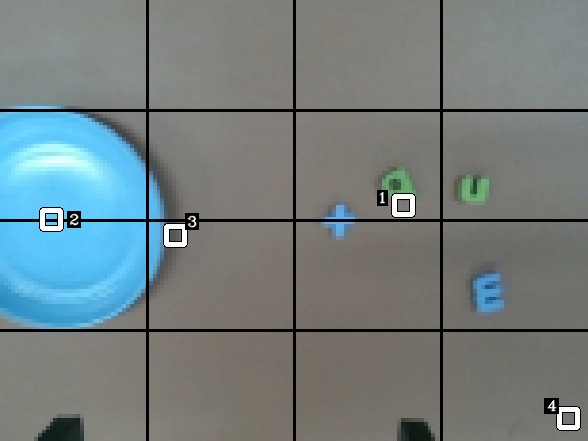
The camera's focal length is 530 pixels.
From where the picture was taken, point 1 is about 48.9 cm away.
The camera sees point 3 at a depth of 48.5 cm.
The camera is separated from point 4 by 54.2 cm.
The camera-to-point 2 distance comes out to 47.4 cm.
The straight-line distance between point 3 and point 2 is 11.2 cm.
